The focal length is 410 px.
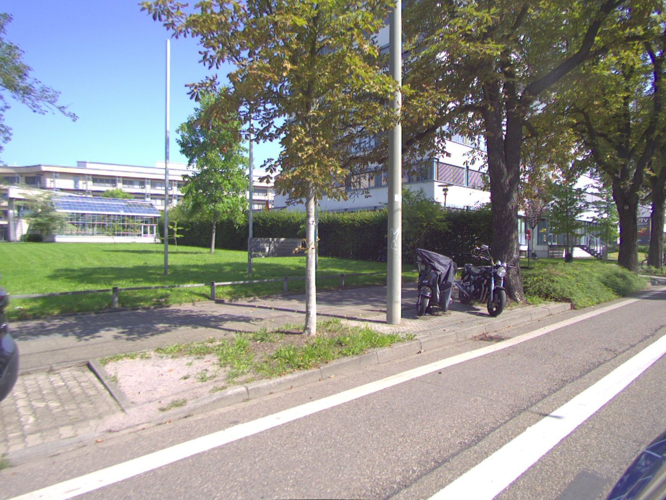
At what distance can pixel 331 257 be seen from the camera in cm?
2577

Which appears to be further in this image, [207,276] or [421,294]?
[207,276]

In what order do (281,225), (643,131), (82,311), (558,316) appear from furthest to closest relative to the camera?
(281,225), (643,131), (558,316), (82,311)

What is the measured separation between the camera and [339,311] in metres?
8.66

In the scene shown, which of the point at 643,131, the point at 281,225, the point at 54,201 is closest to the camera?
the point at 643,131

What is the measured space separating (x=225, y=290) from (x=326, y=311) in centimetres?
307

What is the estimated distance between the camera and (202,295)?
9.62 metres

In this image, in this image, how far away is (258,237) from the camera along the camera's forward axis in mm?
14441

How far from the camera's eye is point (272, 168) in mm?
6257

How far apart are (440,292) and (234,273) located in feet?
26.9

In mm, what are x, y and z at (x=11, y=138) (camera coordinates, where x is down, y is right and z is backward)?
(-3771, -11343, -14266)

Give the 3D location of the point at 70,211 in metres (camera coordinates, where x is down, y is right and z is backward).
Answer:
(-4.65, -33.14, -51.38)

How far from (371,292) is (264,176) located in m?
6.41

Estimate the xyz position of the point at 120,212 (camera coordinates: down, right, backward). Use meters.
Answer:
(-4.90, -29.00, -55.56)

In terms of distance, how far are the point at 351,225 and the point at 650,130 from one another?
15.5m

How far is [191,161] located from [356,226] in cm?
1195

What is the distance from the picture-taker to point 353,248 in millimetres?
26676

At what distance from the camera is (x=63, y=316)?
24.1ft

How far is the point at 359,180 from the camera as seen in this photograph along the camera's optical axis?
13.3 m

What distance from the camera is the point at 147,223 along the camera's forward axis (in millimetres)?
57420

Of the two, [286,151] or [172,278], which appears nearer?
[286,151]

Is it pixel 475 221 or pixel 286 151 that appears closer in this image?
pixel 286 151

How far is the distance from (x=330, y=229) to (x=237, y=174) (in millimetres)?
7102
